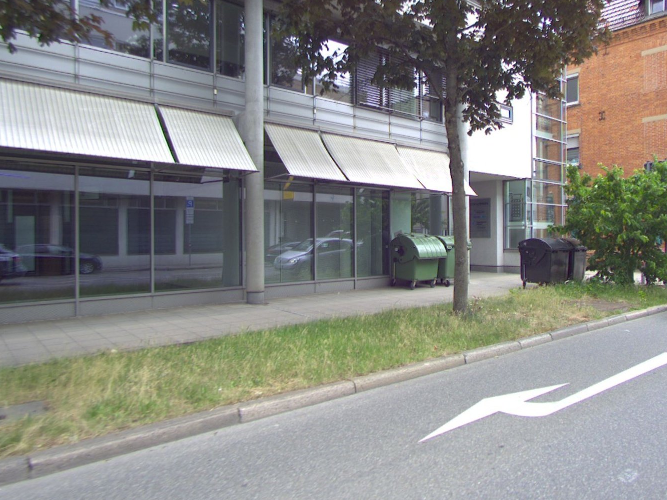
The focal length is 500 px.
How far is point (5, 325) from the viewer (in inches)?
326

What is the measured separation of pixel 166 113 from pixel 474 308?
272 inches

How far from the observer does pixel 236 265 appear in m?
11.6

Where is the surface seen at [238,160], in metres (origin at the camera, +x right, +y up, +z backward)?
(-1.89, 1.73, -9.87)

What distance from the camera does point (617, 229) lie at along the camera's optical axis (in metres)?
12.2

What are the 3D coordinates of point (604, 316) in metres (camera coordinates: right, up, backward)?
(5.10, -1.20, -9.26)

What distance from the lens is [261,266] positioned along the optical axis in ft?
35.4

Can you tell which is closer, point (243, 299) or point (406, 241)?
point (243, 299)

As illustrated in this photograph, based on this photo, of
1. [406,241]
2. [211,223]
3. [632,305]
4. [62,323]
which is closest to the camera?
[62,323]

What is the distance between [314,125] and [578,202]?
7.86m

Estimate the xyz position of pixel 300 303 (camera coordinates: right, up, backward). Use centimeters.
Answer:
(-73, -112, -1085)

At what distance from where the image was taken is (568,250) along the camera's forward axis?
45.6 ft

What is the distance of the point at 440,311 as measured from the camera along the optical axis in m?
9.00

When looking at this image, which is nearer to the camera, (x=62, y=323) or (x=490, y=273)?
(x=62, y=323)

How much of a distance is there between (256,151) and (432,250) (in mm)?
5722

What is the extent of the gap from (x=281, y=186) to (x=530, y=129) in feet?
36.6

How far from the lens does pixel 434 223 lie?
1673 centimetres

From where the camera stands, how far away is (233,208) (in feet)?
38.1

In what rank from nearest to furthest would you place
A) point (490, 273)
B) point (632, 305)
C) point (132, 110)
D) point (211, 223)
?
point (132, 110), point (632, 305), point (211, 223), point (490, 273)

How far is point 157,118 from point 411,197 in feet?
34.1

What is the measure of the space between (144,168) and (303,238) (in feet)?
14.4

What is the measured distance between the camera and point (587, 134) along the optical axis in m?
25.5
